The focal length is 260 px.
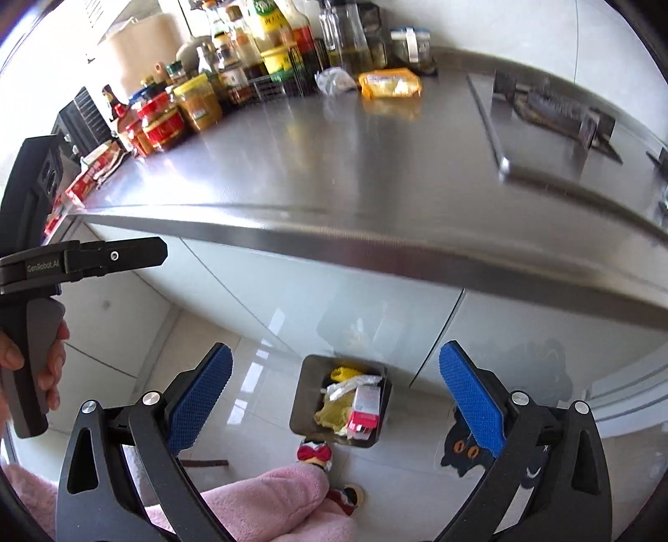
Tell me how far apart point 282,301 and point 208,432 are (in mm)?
868

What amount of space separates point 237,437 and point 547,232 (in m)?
1.080

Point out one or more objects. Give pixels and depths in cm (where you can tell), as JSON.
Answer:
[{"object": "red-and-white carton", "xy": [365, 407], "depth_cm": 50.4}, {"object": "yellow snack packet", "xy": [390, 86], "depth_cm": 27.6}, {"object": "square dark trash bin", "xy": [307, 400], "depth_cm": 57.5}, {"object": "gas hob", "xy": [555, 109]}, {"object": "crumpled clear wrapper", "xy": [336, 79]}, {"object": "steel counter", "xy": [355, 167], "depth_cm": 20.6}]

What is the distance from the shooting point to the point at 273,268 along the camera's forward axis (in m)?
0.300

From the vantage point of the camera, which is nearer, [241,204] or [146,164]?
[241,204]

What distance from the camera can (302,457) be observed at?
68.5cm

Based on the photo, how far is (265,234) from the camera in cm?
19.2

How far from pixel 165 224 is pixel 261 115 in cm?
23.6

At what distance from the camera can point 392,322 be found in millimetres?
320

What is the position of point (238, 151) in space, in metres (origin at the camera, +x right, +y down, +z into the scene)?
(-0.118, -0.154, 0.279)

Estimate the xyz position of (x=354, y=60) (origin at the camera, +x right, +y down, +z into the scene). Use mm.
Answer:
(37, -372, 330)

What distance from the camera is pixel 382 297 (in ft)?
0.887

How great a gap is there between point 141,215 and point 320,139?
24.5 cm

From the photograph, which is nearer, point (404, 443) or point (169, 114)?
point (169, 114)

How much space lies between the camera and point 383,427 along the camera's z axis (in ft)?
2.446

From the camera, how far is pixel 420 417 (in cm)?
73.8

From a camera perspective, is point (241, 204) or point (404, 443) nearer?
point (241, 204)

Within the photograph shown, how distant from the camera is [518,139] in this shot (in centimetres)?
18.7
